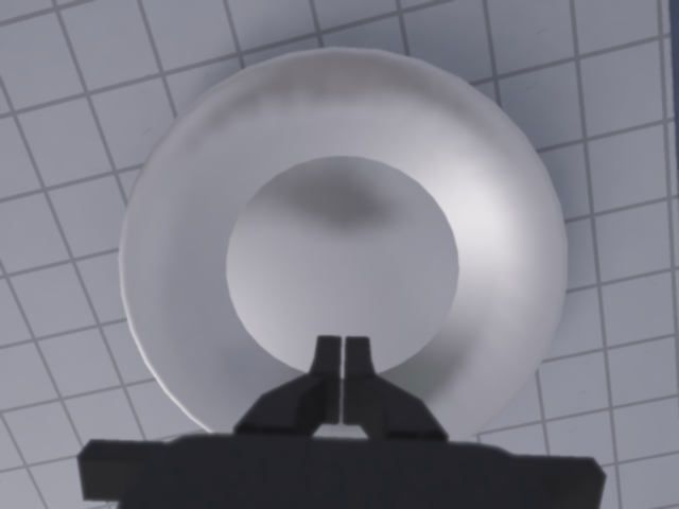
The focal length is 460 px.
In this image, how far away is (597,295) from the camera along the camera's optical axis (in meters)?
0.239

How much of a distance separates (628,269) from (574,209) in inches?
1.73

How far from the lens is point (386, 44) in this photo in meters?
0.209

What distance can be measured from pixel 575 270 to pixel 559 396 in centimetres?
7.2

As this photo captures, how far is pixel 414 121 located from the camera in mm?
204

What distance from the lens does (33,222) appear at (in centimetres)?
23.2

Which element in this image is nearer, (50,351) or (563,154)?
(563,154)

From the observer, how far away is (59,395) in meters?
0.258

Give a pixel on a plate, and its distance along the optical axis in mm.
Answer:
(344, 239), 228 mm

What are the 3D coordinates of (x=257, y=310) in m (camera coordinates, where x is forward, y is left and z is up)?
(0.239, 0.042, -0.029)

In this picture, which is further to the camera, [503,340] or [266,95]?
[503,340]

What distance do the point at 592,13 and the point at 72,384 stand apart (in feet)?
1.042

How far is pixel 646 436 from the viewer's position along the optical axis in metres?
0.261

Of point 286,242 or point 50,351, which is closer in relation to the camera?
point 286,242

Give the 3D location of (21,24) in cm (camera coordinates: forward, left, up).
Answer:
(20.8, 14.2, 10.3)

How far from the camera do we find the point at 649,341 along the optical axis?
0.246 metres

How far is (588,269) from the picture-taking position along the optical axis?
23.5 centimetres

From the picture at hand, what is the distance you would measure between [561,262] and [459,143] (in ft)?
0.231
